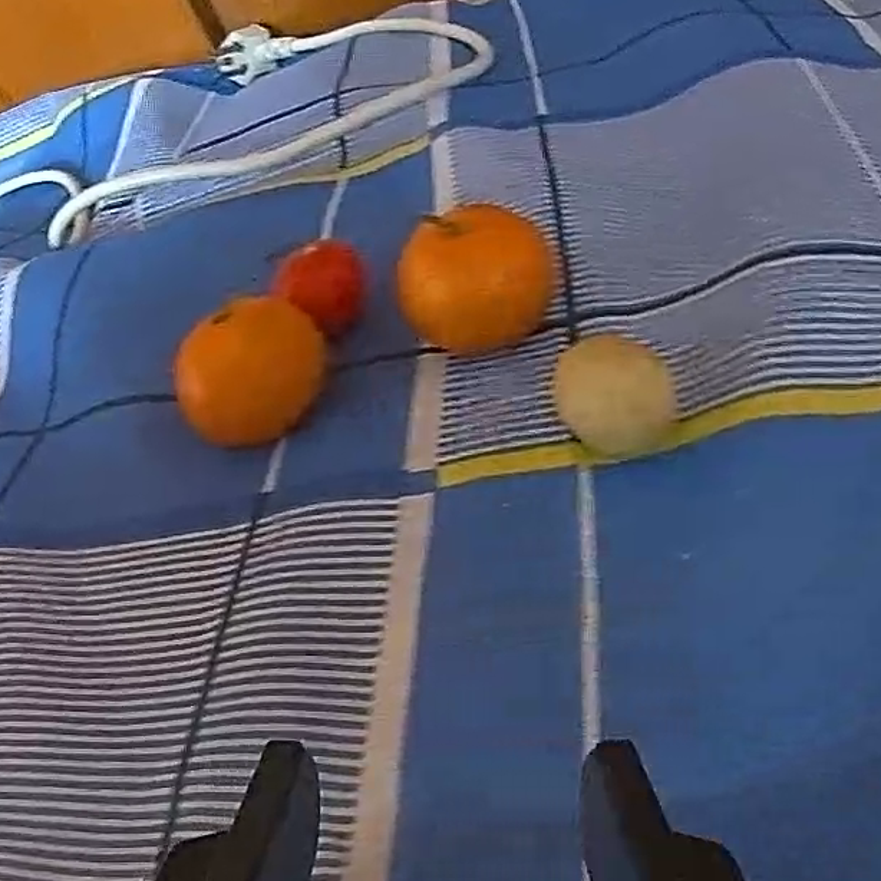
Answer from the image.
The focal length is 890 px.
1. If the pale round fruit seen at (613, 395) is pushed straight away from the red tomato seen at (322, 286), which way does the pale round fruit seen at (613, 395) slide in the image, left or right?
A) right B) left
A)
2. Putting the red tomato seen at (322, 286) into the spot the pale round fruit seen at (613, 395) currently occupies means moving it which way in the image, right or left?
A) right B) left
A)
